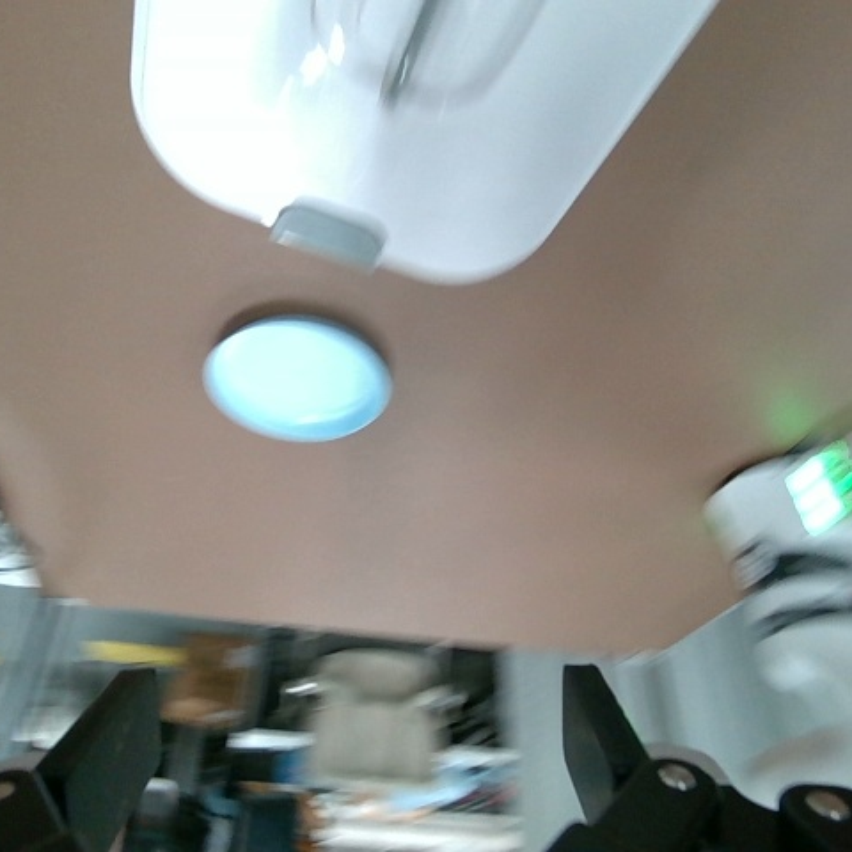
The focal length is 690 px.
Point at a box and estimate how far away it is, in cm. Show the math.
Position in the image: (508, 162)
Edge pixels: (148, 142), (616, 142)
Size in pixels = 616 − 148 = 468 px
Physical size ≈ 24.9 cm
Distance = focal length × physical size / size in pixels = 690 × 24.9 / 468 = 36.7 cm
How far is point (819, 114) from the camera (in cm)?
49.5
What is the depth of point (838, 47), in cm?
45.8
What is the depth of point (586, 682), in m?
0.136
